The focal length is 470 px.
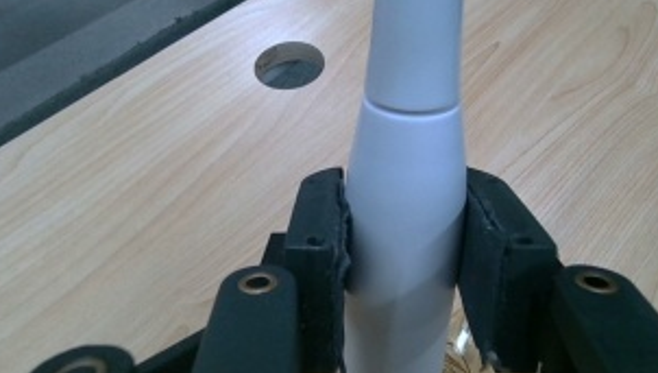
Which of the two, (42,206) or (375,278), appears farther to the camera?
(42,206)

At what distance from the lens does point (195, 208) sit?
268 millimetres

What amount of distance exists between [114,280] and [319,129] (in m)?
0.141

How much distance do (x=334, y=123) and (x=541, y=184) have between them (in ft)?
0.416

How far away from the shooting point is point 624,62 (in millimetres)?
307

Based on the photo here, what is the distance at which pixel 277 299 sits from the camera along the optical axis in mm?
68

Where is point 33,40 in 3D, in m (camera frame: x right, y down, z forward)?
(-0.828, -0.411, 1.356)

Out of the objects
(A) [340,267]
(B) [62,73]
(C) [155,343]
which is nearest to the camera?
(A) [340,267]

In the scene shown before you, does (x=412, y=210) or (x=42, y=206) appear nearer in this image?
(x=412, y=210)

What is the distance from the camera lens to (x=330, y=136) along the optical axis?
11.43 inches

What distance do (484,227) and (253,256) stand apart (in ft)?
0.593

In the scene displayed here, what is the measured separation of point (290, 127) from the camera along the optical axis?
29.7 cm

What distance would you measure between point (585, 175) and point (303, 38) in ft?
0.691

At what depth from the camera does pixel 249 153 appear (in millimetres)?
287

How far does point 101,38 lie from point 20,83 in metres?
0.236

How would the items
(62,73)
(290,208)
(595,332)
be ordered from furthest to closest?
1. (62,73)
2. (290,208)
3. (595,332)

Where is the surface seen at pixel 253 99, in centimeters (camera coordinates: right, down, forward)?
(-4.9, -5.7, 31.4)

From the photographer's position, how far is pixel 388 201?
0.086 meters

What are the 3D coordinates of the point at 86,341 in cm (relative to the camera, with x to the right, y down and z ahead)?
(-11.5, 7.3, 23.0)

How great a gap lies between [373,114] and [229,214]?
0.192 m

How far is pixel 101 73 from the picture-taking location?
1.254m

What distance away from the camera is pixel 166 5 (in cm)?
140.3

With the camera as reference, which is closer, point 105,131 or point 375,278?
point 375,278
